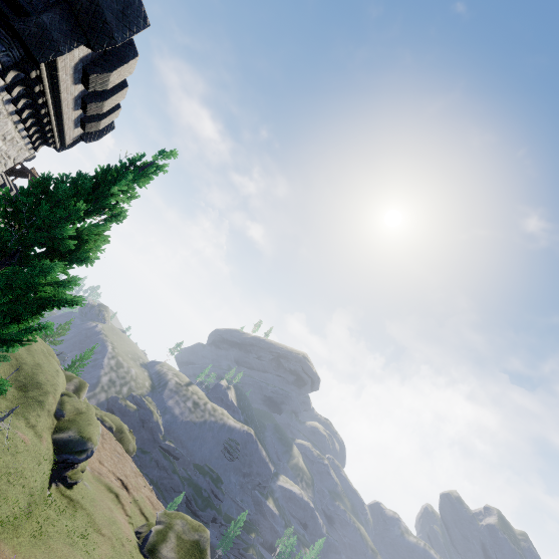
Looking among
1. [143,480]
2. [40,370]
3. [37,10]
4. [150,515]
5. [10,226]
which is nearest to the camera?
[10,226]

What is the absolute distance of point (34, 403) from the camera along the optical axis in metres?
35.4

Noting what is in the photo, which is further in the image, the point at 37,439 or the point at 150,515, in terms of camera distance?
the point at 150,515

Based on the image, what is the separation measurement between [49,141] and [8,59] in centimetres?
733

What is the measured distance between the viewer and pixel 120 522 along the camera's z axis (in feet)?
120

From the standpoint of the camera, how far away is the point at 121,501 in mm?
42529

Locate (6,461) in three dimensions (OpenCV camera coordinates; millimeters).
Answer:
(-20058, 13213, 24530)

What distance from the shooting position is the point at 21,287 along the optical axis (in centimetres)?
607

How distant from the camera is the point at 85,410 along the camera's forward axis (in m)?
40.9

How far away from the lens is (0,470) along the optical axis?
76.6 ft

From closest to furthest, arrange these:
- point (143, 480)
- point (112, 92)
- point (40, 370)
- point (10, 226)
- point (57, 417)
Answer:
point (10, 226), point (112, 92), point (57, 417), point (40, 370), point (143, 480)

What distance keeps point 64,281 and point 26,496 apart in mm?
27313

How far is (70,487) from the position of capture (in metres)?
35.2

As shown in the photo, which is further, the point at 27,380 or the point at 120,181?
the point at 27,380

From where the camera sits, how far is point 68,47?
26.4 feet

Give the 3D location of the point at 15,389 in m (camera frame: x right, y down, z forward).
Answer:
(-28.50, 11.73, 35.64)

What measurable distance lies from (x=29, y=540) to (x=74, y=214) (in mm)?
27697

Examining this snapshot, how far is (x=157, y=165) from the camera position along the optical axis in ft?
25.3

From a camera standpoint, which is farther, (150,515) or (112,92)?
(150,515)

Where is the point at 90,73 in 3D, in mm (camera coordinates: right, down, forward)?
(-5938, -6521, 9861)

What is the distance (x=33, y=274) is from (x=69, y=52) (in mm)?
6757

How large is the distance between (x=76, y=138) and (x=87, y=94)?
555 cm

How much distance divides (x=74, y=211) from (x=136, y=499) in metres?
60.1
